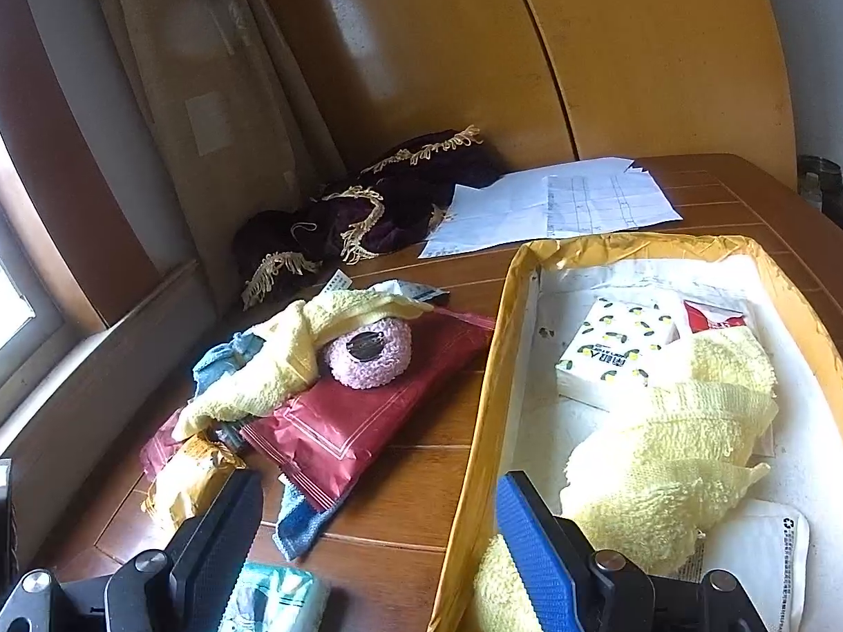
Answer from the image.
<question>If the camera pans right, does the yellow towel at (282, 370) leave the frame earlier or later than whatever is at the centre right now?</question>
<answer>earlier</answer>
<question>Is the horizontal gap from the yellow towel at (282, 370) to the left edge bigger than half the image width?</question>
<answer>no</answer>
